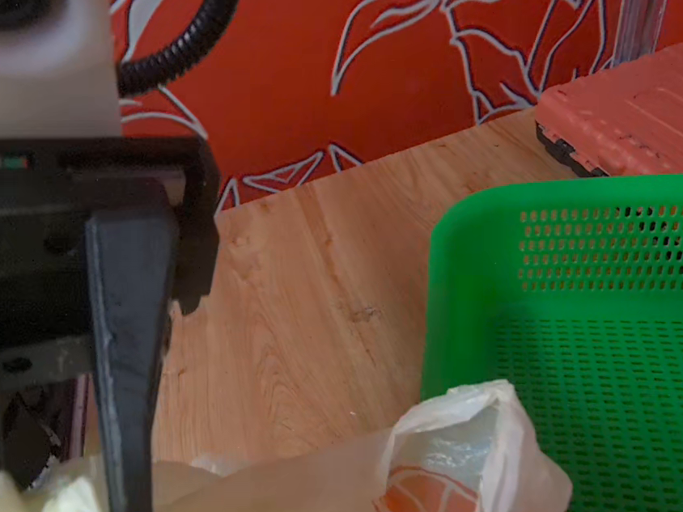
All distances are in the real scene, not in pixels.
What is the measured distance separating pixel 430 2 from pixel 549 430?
47.4cm

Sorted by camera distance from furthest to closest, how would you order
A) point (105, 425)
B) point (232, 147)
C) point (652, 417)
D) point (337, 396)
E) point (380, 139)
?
point (380, 139)
point (232, 147)
point (337, 396)
point (652, 417)
point (105, 425)

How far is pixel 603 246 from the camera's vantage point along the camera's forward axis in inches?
17.24

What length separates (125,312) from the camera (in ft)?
0.383

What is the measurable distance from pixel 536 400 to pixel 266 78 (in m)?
0.441

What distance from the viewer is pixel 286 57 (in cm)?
63.5

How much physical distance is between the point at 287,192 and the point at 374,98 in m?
0.160

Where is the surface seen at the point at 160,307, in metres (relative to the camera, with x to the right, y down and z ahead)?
(-0.041, 0.011, 0.120)

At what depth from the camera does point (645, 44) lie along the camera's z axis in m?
0.743

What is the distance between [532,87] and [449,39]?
154 millimetres

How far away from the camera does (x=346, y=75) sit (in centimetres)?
67.1

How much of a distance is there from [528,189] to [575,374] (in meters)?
0.136

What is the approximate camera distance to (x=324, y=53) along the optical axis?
646mm

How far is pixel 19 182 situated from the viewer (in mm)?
124

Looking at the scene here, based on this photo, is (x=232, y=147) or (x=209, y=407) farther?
(x=232, y=147)

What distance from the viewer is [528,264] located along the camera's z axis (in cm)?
45.4

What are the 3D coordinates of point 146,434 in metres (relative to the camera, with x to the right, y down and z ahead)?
(-0.039, 0.033, 0.105)

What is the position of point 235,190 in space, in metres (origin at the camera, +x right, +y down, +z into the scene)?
(-0.142, -0.079, 0.710)

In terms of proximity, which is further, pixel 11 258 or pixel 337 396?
pixel 337 396

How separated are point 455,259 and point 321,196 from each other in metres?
0.264

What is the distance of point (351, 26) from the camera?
639 millimetres

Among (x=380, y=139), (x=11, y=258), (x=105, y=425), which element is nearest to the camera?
(x=105, y=425)

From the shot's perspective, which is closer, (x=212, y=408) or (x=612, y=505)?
(x=612, y=505)
